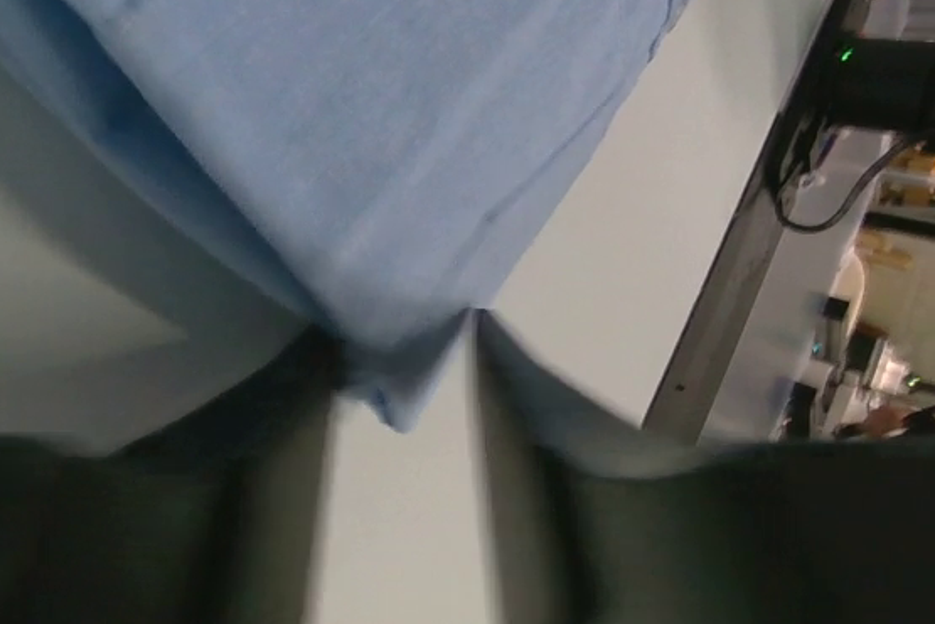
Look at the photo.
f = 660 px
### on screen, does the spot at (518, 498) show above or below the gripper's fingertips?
Below

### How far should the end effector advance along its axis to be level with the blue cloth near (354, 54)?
Approx. 11 millimetres

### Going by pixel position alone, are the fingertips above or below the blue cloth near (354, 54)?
Below

